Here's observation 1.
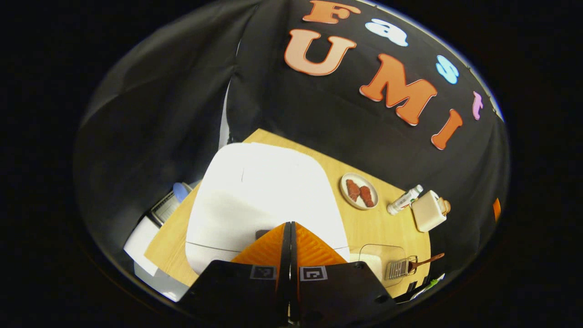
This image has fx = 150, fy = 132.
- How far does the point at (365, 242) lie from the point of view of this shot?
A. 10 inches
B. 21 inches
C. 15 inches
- C. 15 inches
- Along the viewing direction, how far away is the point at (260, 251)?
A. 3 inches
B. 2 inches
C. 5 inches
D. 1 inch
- A. 3 inches
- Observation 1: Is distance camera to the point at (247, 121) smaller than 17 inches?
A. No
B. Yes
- A. No
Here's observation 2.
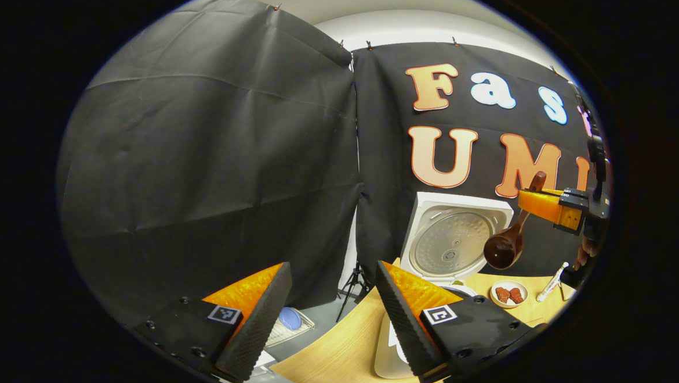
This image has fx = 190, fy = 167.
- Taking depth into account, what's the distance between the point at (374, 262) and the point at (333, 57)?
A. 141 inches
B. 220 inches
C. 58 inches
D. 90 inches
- C. 58 inches
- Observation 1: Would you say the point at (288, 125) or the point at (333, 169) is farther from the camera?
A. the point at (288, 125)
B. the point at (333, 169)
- A. the point at (288, 125)
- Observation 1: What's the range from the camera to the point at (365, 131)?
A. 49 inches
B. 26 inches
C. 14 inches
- B. 26 inches
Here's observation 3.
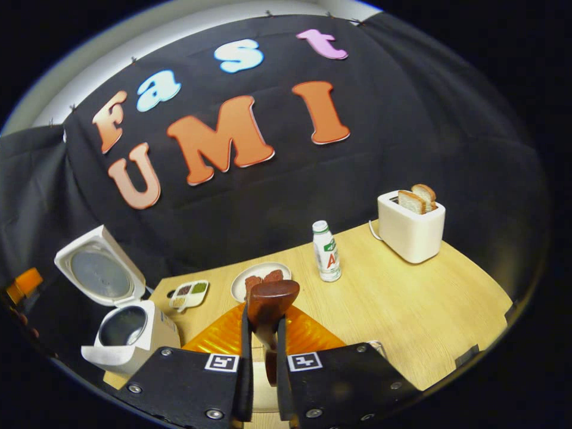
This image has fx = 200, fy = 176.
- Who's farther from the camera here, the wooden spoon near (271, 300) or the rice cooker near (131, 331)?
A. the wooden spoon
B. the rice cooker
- B. the rice cooker
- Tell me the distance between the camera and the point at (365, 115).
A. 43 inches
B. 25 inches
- B. 25 inches
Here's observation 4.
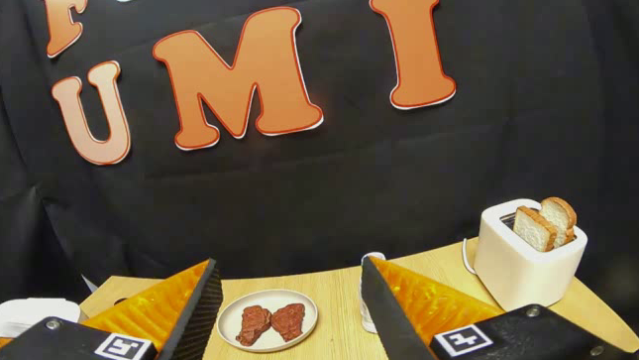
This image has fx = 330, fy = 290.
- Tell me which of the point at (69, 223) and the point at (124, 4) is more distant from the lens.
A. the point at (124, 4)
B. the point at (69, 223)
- B. the point at (69, 223)
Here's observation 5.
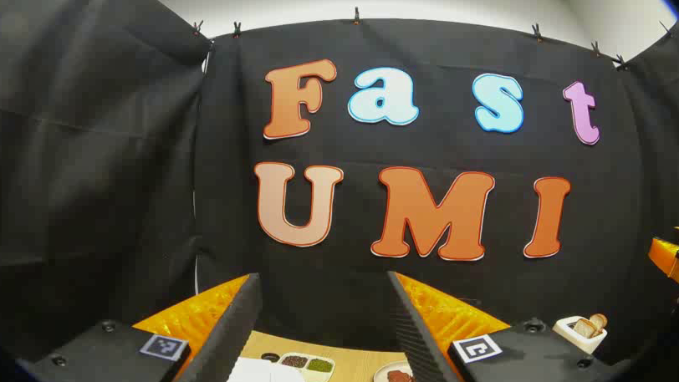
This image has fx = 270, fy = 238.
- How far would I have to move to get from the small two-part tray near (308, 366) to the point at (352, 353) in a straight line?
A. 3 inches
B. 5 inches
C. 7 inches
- C. 7 inches
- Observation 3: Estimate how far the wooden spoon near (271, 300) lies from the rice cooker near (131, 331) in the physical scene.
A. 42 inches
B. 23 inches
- B. 23 inches
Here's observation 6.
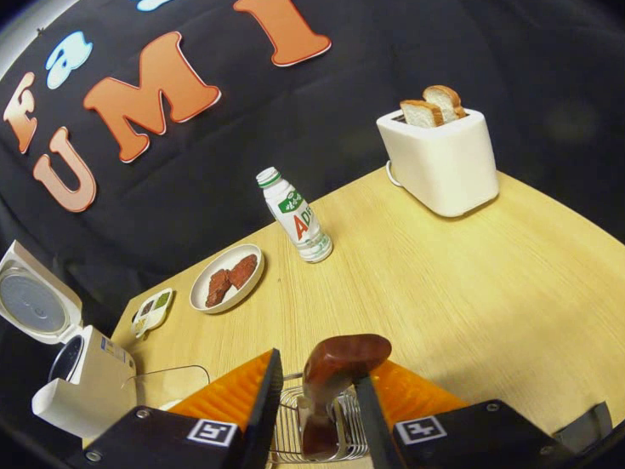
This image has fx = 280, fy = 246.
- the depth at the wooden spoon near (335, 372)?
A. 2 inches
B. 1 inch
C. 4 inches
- C. 4 inches
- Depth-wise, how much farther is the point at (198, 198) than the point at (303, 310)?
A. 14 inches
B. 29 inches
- A. 14 inches
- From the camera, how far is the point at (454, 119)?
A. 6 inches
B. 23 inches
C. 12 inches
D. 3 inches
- C. 12 inches
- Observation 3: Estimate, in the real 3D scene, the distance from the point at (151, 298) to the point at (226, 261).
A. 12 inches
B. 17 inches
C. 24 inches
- B. 17 inches
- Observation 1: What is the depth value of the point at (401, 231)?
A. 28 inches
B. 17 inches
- B. 17 inches
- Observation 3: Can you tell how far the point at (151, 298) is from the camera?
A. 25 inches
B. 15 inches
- A. 25 inches
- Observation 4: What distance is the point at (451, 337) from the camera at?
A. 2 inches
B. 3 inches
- B. 3 inches
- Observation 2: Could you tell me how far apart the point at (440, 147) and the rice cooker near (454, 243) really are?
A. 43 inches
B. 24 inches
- B. 24 inches
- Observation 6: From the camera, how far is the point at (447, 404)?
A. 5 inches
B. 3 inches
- B. 3 inches
